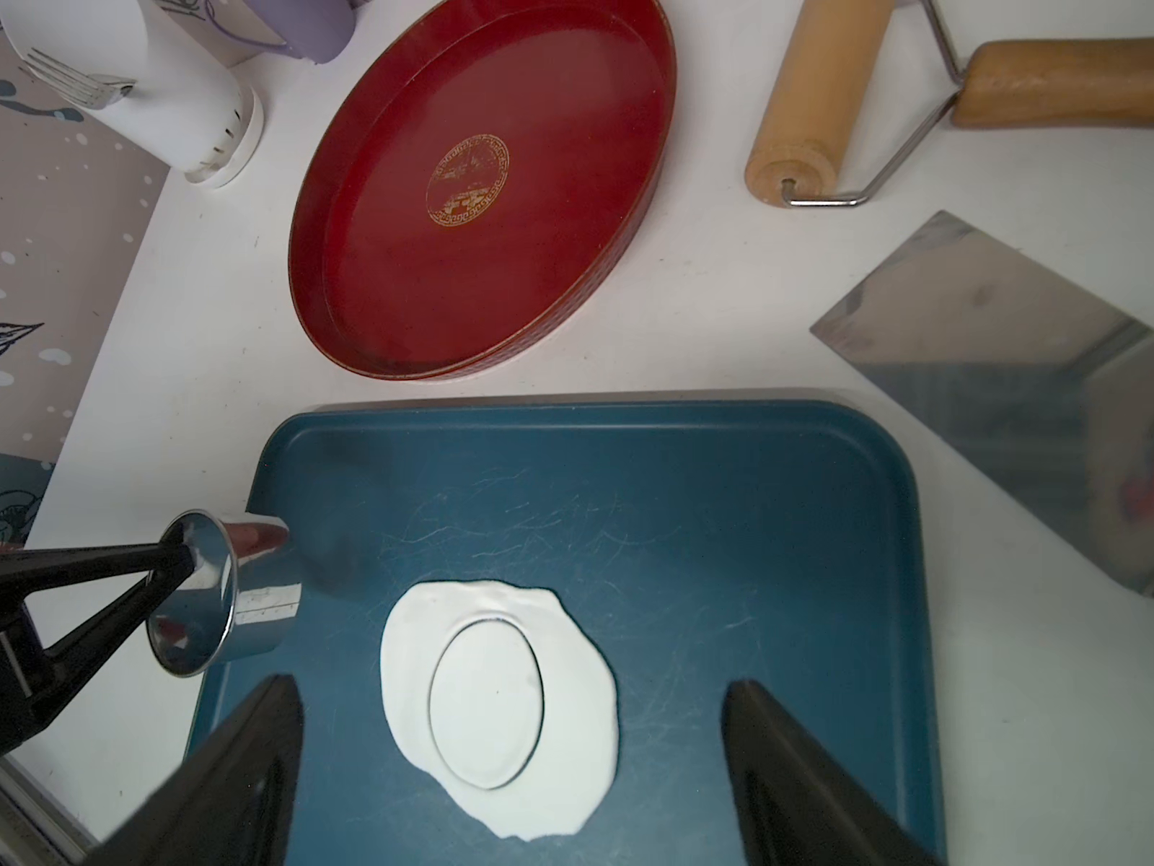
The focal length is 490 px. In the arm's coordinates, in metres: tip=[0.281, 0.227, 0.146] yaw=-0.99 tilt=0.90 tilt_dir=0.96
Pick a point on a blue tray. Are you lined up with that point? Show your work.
Blue tray: at (715, 530)
Going straight down, the gripper lands at: (667, 658)
Gap right in the image ~ 0.026 m
Gap up in the image ~ 0.049 m
Image right, in the arm's axes = (cos(yaw), sin(yaw)) = (cos(-0.99), sin(-0.99)) = (0.549, -0.836)
Image up, in the arm's axes = (-sin(yaw), cos(yaw)) = (0.836, 0.549)
Move = gap right * image right + gap up * image up = 0.026 * (0.549, -0.836) + 0.049 * (0.836, 0.549) = (0.055, 0.005) m
Target = tip + move = (0.281, 0.227) + (0.055, 0.005) = (0.336, 0.232) m
Distance to move = sqrt(0.055**2 + 0.005**2) = 0.055 m
Lined up (within 0.02 m)? 0.055 >= 0.02, so no
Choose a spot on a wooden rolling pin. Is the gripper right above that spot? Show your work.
Wooden rolling pin: at (1057, 82)
Going straight down, the gripper lands at: (667, 658)
Gap right in the image ~ 0.167 m
Gap up in the image ~ 0.193 m
Image right, in the arm's axes = (cos(yaw), sin(yaw)) = (cos(-0.99), sin(-0.99)) = (0.549, -0.836)
Image up, in the arm's axes = (-sin(yaw), cos(yaw)) = (0.836, 0.549)
Move = gap right * image right + gap up * image up = 0.167 * (0.549, -0.836) + 0.193 * (0.836, 0.549) = (0.253, -0.034) m
Target = tip + move = (0.281, 0.227) + (0.253, -0.034) = (0.534, 0.193) m
Distance to move = sqrt(0.253**2 + (-0.034)**2) = 0.255 m
Lined up (within 0.02 m)? 0.255 >= 0.02, so no
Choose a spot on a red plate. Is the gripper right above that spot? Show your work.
Red plate: at (480, 178)
Going straight down, the gripper lands at: (667, 658)
Gap right in the image ~ -0.103 m
Gap up in the image ~ 0.285 m
Image right, in the arm's axes = (cos(yaw), sin(yaw)) = (cos(-0.99), sin(-0.99)) = (0.549, -0.836)
Image up, in the arm's axes = (-sin(yaw), cos(yaw)) = (0.836, 0.549)
Move = gap right * image right + gap up * image up = -0.103 * (0.549, -0.836) + 0.285 * (0.836, 0.549) = (0.182, 0.243) m
Target = tip + move = (0.281, 0.227) + (0.182, 0.243) = (0.463, 0.470) m
Distance to move = sqrt(0.182**2 + 0.243**2) = 0.304 m
Lined up (within 0.02 m)? 0.304 >= 0.02, so no
